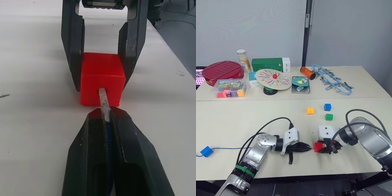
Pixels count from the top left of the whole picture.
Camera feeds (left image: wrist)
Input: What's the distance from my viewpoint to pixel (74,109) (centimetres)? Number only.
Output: 11.7
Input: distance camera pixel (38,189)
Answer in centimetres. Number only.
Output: 7.8
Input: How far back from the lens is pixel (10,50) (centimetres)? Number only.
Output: 17.1
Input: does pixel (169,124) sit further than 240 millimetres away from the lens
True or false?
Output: False
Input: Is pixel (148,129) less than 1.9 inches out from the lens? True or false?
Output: False
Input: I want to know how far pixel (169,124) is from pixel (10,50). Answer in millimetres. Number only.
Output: 171
